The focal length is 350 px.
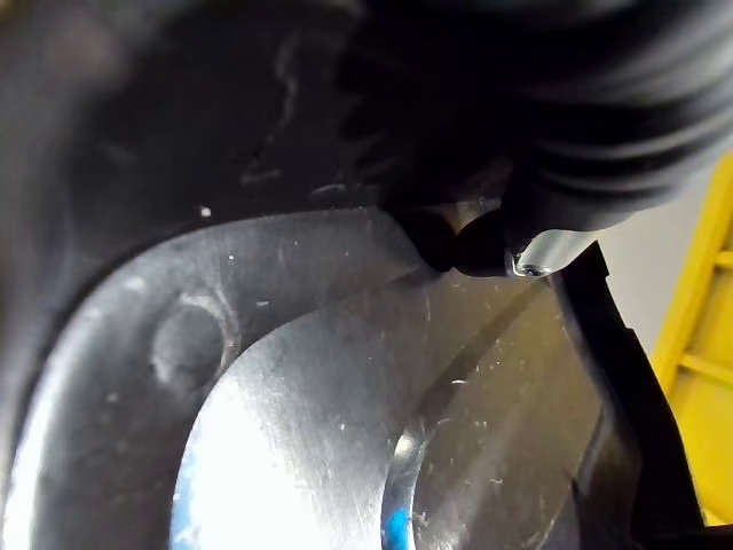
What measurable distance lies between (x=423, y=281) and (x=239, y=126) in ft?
0.215

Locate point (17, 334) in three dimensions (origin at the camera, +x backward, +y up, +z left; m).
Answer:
(-0.079, -0.011, 0.083)

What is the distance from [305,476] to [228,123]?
3.45 inches

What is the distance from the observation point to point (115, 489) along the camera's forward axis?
0.086 meters

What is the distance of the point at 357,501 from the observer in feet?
0.278

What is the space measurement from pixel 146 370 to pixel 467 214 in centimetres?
10.3

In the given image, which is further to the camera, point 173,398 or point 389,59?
point 173,398

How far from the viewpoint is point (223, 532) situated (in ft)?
0.294

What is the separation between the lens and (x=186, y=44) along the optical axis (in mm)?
63

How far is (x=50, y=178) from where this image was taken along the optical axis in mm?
75

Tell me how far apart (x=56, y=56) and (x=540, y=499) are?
169mm

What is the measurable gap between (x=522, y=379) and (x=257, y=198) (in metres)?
0.109

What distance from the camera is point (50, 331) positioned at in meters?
0.085

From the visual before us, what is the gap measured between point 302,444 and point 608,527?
10.7 cm

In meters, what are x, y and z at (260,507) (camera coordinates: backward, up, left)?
(-0.093, -0.060, 0.031)

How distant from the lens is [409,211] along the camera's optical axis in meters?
0.107

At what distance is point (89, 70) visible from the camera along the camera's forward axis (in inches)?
2.57

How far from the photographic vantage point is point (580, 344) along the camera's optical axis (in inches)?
5.57

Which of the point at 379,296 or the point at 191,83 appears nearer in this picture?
the point at 191,83

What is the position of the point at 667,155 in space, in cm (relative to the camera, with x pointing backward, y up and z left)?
(-4.9, 1.9, -4.2)
